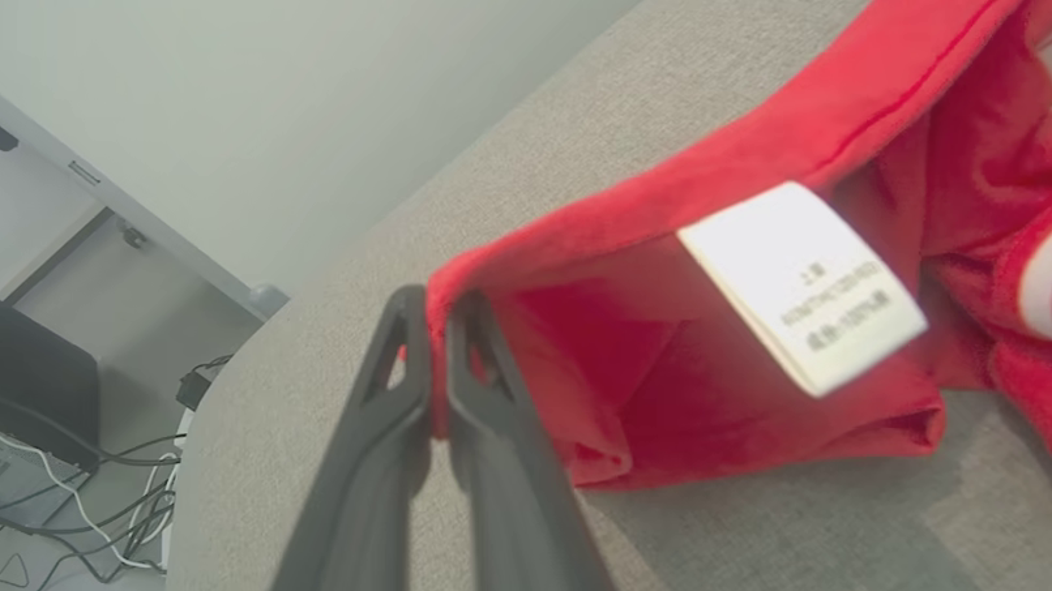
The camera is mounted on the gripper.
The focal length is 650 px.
- If someone slid the white care label over to the garment at (1038, 12), would it travel up or down in the frame?
- up
- Someone wants to drag the garment at (1038, 12) to the white care label. Do they drag it right or left in the picture?
- left
- At a 1 centimetre opening, is the white care label too wide for the gripper fingers? Reply YES or NO.
- YES
- If the white care label stays put, does the garment at (1038, 12) need a nudge closer to the camera or farther from the camera to meet it?
- closer
